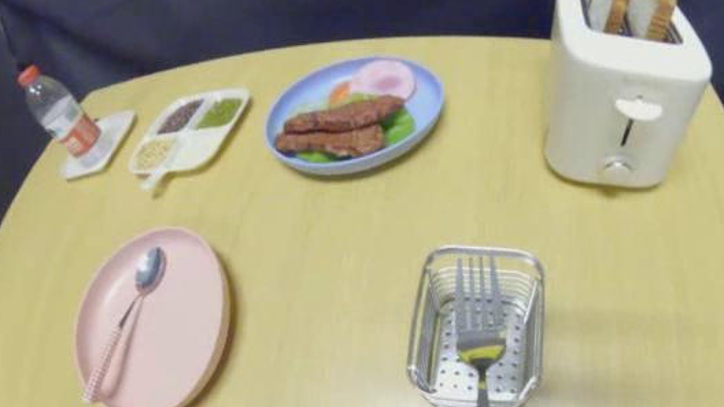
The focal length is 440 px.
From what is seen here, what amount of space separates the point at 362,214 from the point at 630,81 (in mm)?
273

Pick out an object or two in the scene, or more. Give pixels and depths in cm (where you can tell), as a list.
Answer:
- wire cutlery holder [520, 376]
- spoon [125, 318]: 41.5 cm
- pink plate [176, 350]: 37.7 cm

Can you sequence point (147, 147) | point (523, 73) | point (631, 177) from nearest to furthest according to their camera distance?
point (631, 177) → point (523, 73) → point (147, 147)

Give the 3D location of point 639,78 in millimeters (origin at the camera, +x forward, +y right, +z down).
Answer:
(268, 192, -116)

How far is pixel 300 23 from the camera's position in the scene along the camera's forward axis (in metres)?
0.75

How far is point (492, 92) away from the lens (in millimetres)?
513

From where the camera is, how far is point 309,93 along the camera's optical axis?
55.7 cm

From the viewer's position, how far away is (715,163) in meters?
0.38

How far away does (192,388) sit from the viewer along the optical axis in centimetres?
32.5

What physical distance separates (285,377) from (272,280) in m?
0.11

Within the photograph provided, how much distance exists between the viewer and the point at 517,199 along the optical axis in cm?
39.7

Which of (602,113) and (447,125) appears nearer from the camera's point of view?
(602,113)

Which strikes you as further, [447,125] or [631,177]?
[447,125]

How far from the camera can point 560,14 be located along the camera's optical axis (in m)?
0.32

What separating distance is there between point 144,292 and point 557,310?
410 mm

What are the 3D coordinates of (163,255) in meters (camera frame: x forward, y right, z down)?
(0.451, -0.224, 0.053)

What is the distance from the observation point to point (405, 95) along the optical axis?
20.53 inches

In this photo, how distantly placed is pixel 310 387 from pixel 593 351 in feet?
0.75
